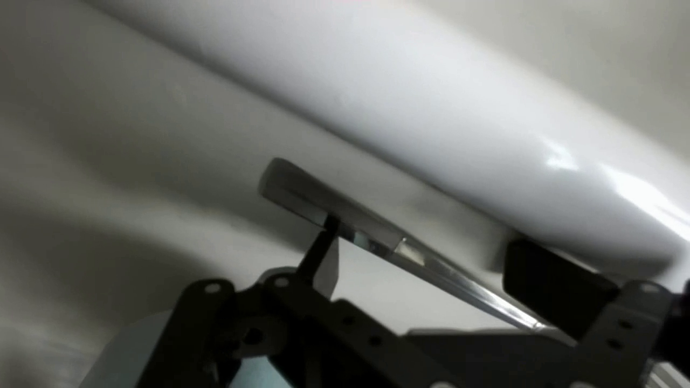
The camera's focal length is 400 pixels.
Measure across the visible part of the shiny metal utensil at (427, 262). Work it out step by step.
Actual span ~ 13.0 cm
Edge pixels: (264, 172), (544, 328)
Span in the image = sqrt((544 - 264)**2 + (328 - 172)**2) = 321 px
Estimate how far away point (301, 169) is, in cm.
14.3
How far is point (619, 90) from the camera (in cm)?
11.3
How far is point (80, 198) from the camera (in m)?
0.17
